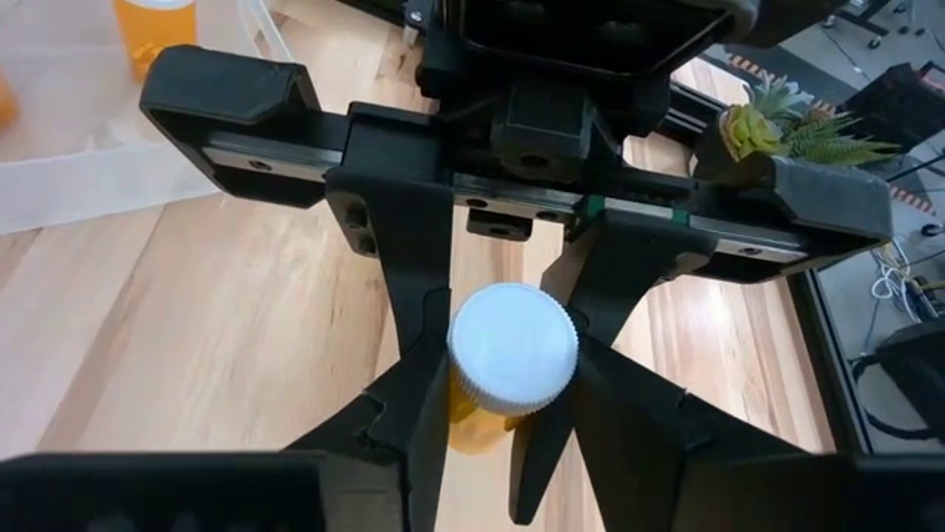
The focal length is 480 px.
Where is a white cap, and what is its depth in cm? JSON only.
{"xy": [513, 334], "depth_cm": 9.1}
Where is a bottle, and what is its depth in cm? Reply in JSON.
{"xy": [155, 21], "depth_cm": 25.9}
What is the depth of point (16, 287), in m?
0.228
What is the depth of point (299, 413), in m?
0.250
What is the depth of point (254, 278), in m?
0.274
